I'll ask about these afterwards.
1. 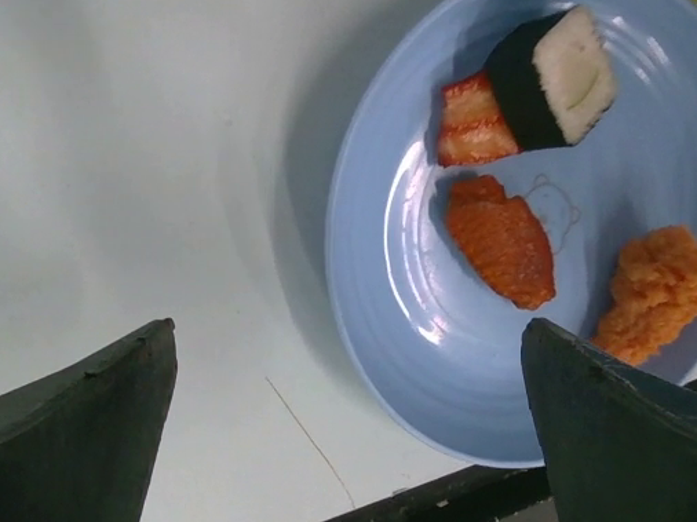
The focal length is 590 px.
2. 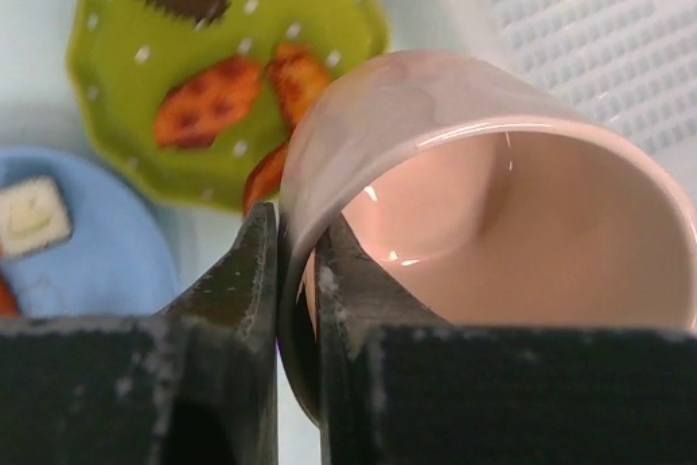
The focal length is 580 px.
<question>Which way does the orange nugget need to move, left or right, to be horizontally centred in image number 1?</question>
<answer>left</answer>
